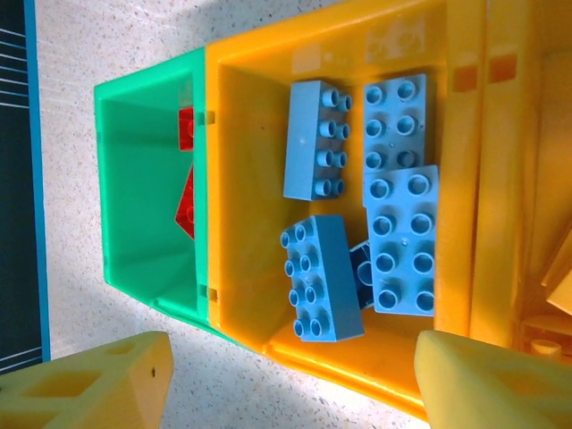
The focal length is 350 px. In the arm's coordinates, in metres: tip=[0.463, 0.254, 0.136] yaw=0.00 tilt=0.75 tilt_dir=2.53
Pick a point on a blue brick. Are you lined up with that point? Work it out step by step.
Blue brick: at (323, 295)
Going straight down, the gripper lands at: (395, 290)
Offset right in the image ~ -0.037 m
Offset up in the image ~ -0.008 m
Image right, in the arm's axes = (cos(yaw), sin(yaw)) = (cos(0.00), sin(0.00)) = (1.000, 0.000)
Image up, in the arm's axes = (-sin(yaw), cos(yaw)) = (0.000, 1.000)
Move = offset right * image right + offset up * image up = -0.037 * (1.000, 0.000) + (-0.008) * (0.000, 1.000) = (-0.037, -0.008) m
Target = tip + move = (0.463, 0.254) + (-0.037, -0.008) = (0.426, 0.246) m
Distance to move = sqrt((-0.037)**2 + (-0.008)**2) = 0.038 m
Lined up (within 0.02 m)? 0.038 >= 0.02, so no
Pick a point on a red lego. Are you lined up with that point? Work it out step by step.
Red lego: at (185, 212)
Going straight down, the gripper lands at: (395, 290)
Offset right in the image ~ -0.180 m
Offset up in the image ~ 0.030 m
Image right, in the arm's axes = (cos(yaw), sin(yaw)) = (cos(0.00), sin(0.00)) = (1.000, 0.000)
Image up, in the arm's axes = (-sin(yaw), cos(yaw)) = (0.000, 1.000)
Move = offset right * image right + offset up * image up = -0.180 * (1.000, 0.000) + 0.030 * (0.000, 1.000) = (-0.180, 0.030) m
Target = tip + move = (0.463, 0.254) + (-0.180, 0.030) = (0.283, 0.284) m
Distance to move = sqrt((-0.180)**2 + 0.030**2) = 0.182 m
Lined up (within 0.02 m)? 0.182 >= 0.02, so no
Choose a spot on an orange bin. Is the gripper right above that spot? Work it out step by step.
Orange bin: at (354, 44)
Going straight down, the gripper lands at: (395, 290)
Offset right in the image ~ -0.011 m
Offset up in the image ~ 0.101 m
Image right, in the arm's axes = (cos(yaw), sin(yaw)) = (cos(0.00), sin(0.00)) = (1.000, 0.000)
Image up, in the arm's axes = (-sin(yaw), cos(yaw)) = (0.000, 1.000)
Move = offset right * image right + offset up * image up = -0.011 * (1.000, 0.000) + 0.101 * (0.000, 1.000) = (-0.011, 0.101) m
Target = tip + move = (0.463, 0.254) + (-0.011, 0.101) = (0.452, 0.355) m
Distance to move = sqrt((-0.011)**2 + 0.101**2) = 0.102 m
Lined up (within 0.02 m)? 0.102 >= 0.02, so no
